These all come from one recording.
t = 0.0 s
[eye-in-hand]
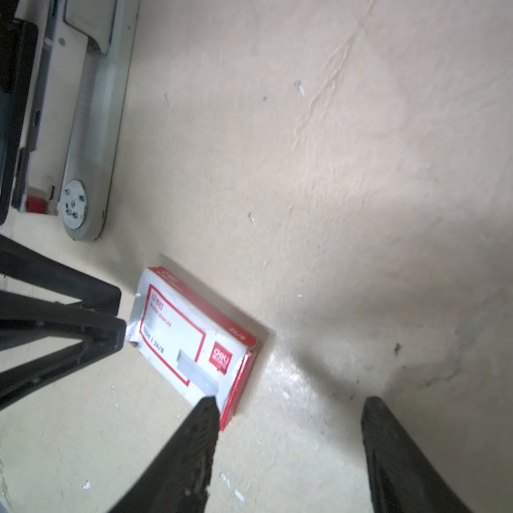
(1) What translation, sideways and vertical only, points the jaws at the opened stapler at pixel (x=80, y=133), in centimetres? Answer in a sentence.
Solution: To face the opened stapler at pixel (x=80, y=133) head-on, the hand should translate 12.1 cm left and 7.0 cm up.
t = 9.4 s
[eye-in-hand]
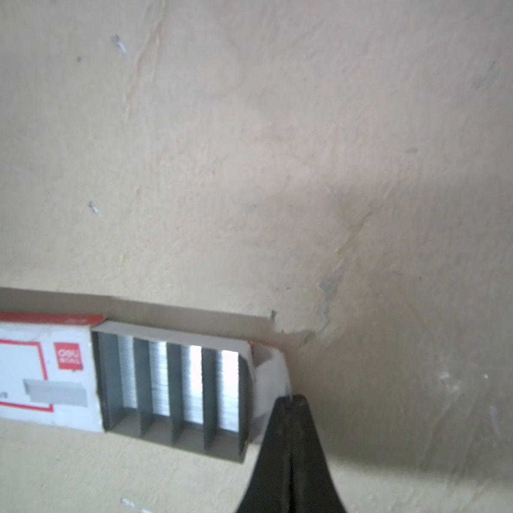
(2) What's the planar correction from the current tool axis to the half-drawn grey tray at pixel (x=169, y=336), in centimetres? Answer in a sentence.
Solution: In the plane perpendicular to the gripper's axis, the tool must move to align with the half-drawn grey tray at pixel (x=169, y=336) by 4.1 cm left and 1.7 cm up.
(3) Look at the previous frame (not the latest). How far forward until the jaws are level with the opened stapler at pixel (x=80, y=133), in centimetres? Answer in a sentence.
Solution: The opened stapler at pixel (x=80, y=133) lies ahead of the gripper tips, along the gripper axis, by 12.1 cm.
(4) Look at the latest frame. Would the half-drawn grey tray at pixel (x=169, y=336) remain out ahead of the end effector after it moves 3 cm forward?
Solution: No
